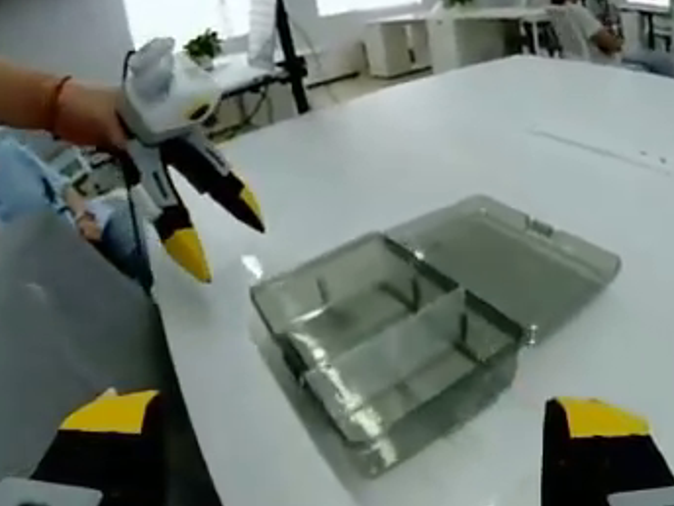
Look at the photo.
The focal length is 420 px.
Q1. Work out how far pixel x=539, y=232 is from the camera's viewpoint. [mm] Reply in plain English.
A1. From where the picture was taken, pixel x=539, y=232 is about 319mm away.

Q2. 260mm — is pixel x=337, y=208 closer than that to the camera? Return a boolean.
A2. false

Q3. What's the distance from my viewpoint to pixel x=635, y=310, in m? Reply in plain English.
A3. Pixel x=635, y=310 is at a depth of 0.252m.

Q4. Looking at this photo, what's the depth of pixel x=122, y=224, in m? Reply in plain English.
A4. From the lens, pixel x=122, y=224 is about 1.155m away.

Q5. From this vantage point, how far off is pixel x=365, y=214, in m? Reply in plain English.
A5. From the viewpoint of this photo, pixel x=365, y=214 is 0.462m away.

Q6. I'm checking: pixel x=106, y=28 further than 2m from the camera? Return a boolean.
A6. true

